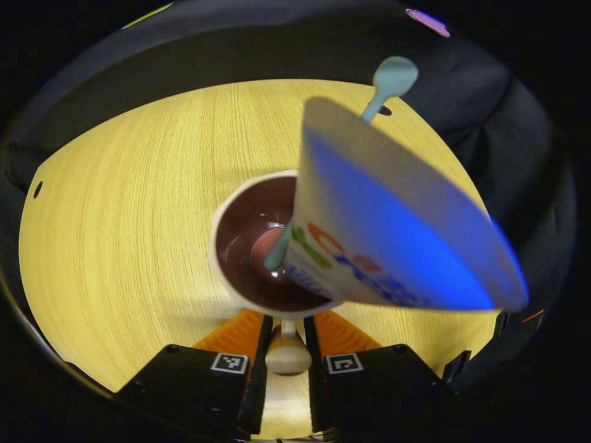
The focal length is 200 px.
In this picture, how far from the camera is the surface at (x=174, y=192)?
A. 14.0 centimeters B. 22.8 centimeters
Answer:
B.
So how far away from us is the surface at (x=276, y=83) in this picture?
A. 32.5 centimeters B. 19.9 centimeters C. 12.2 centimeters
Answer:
A.
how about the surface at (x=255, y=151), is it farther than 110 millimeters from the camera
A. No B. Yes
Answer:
B.
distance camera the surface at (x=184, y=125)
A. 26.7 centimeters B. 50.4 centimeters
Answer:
A.
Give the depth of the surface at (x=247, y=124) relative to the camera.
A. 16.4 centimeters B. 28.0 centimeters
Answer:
B.
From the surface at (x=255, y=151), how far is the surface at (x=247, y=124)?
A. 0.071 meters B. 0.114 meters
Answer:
A.
